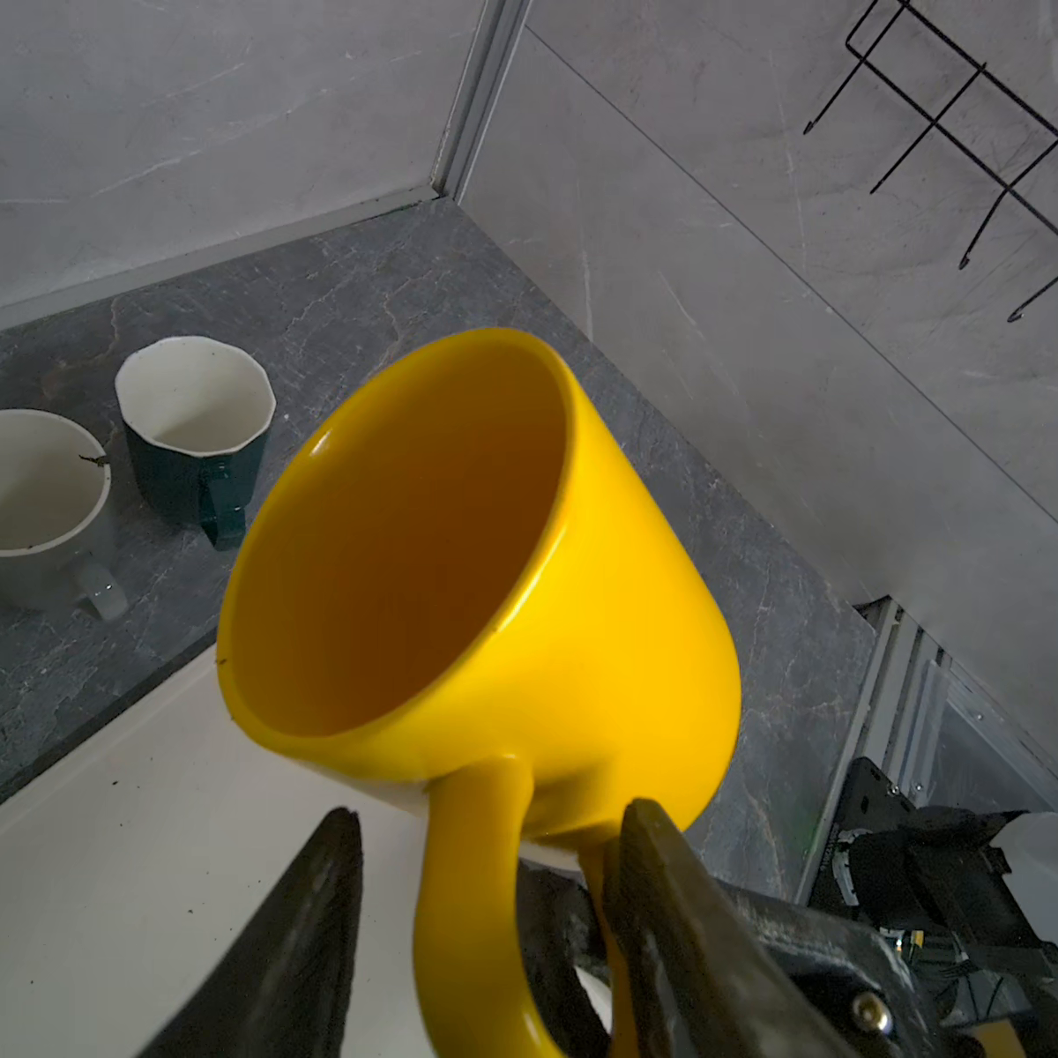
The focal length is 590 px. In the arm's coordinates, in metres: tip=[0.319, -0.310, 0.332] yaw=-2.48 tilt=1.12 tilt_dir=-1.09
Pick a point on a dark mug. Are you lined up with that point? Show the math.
Dark mug: at (195, 394)
Spot straight below the gripper: (487, 844)
Error right in the picture: about -0.117 m
Error up in the picture: about 0.261 m
Picture right, in the arm's axes = (cos(yaw), sin(yaw)) = (cos(-2.48), sin(-2.48)) = (-0.789, -0.614)
Picture up, in the arm's axes = (-sin(yaw), cos(yaw)) = (0.614, -0.789)
Move = error right * picture right + error up * picture up = -0.117 * (-0.789, -0.614) + 0.261 * (0.614, -0.789) = (0.253, -0.134) m
Target = tip + move = (0.319, -0.310) + (0.253, -0.134) = (0.572, -0.444) m
Distance to move = sqrt(0.253^2 + (-0.134)^2) = 0.286 m
Lined up (within 0.02 m)? 0.286 >= 0.02, so no
